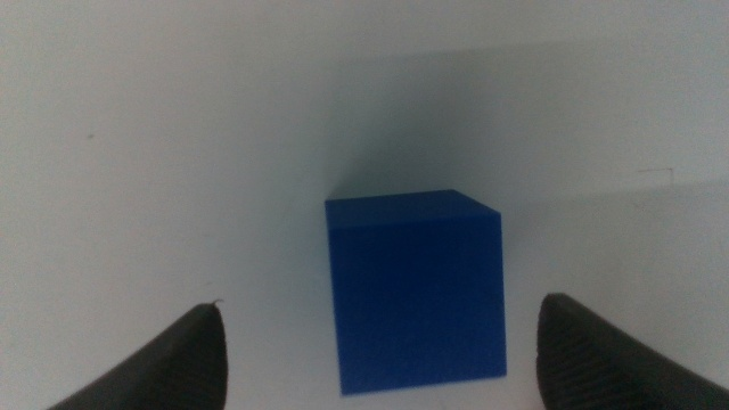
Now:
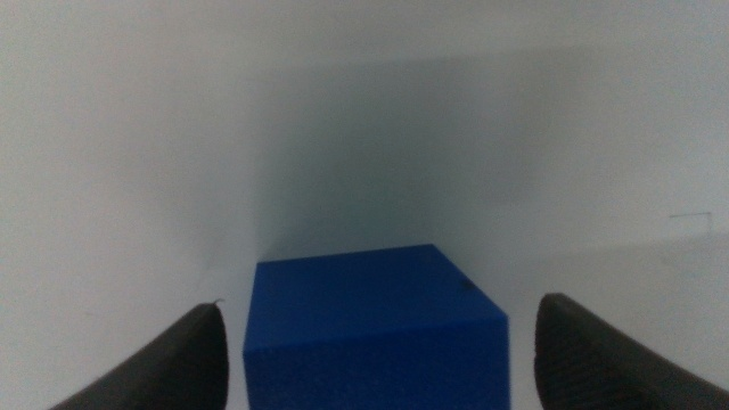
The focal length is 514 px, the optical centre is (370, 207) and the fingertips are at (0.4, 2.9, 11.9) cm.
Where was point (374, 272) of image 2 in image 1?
[411, 204]
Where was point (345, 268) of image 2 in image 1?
[390, 202]
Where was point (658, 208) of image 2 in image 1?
[630, 164]
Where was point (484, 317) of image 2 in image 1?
[485, 213]
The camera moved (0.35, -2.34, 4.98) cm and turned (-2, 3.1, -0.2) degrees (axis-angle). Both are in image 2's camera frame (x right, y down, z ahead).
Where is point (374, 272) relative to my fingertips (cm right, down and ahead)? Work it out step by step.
Same point in image 1: (411, 204)
Lens distortion: small
Without the rotation = (411, 204) rotated by (2, -3.1, 0.2) degrees = (383, 186)
Disparity in y = 186 - 272 = -86 px
Pixels from centre = 186 - 207 = -21 px
Depth = (focal length * move down - pixels from centre * move ahead) / disparity = (514 * (-2.34) - (-21) * 4.98) / (-86) = (-1202.76 - (-104.58)) / (-86) = -1098.18 / (-86) = 12.8 cm
Right of the camera = (x - centre x) * depth / focal length = (374 - 370) * 12.8 / 514 = 0.1 cm
Down from the camera = (y - centre y) * depth / focal length = (272 - 207) * 12.8 / 514 = 1.6 cm
Offset = (right, down, depth) - fingertips = (0.1, 1.6, 12.8) - (0.4, 2.9, 11.9) = (-0.3, -1.3, 0.9) cm
Between the fingers? maybe
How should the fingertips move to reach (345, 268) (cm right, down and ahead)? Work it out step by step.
Same point in image 1: (390, 202)
Lens distortion: small
Without the rotation = (390, 202) rotated by (2, -3.1, 0.2) degrees = (362, 184)
Disparity in y = 184 - 268 = -84 px
Pixels from centre = 184 - 207 = -23 px
Depth = (focal length * move down - pixels from centre * move ahead) / disparity = (514 * (-2.34) - (-23) * 4.98) / (-84) = (-1202.76 - (-114.54)) / (-84) = -1088.22 / (-84) = 13.0 cm
Right of the camera = (x - centre x) * depth / focal length = (345 - 370) * 13.0 / 514 = -0.6 cm
Down from the camera = (y - centre y) * depth / focal length = (268 - 207) * 13.0 / 514 = 1.5 cm
Offset = (right, down, depth) - fingertips = (-0.6, 1.5, 13.0) - (0.4, 2.9, 11.9) = (-1.0, -1.4, 1.1) cm
Between the fingers? maybe
